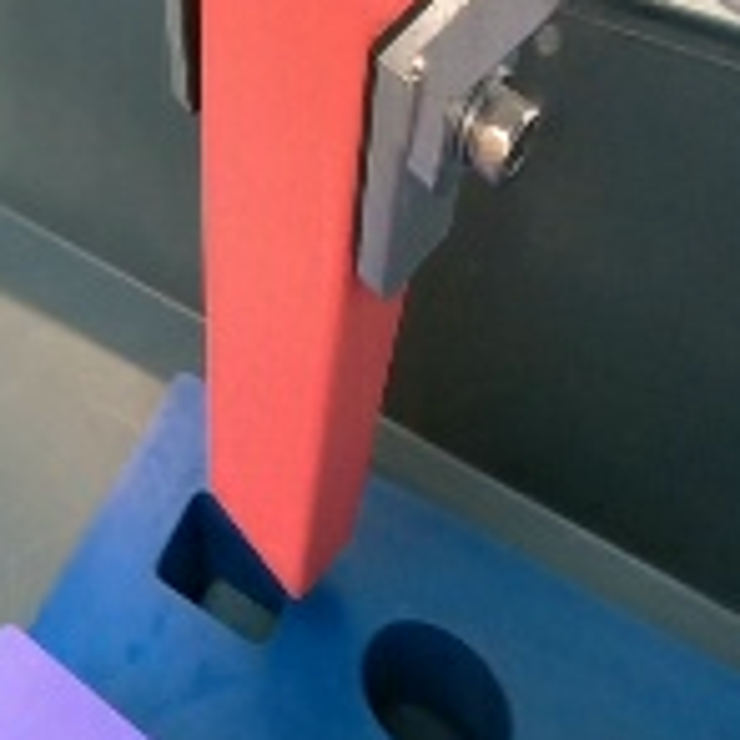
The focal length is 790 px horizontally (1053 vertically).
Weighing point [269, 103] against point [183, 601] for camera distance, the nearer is point [269, 103].
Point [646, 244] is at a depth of 27 cm.
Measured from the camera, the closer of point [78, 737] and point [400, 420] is point [78, 737].
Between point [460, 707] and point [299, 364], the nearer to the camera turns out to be point [299, 364].
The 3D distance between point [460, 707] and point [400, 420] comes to 10 cm.
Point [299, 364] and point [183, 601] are 11 cm apart.
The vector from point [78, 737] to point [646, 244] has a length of 21 cm.
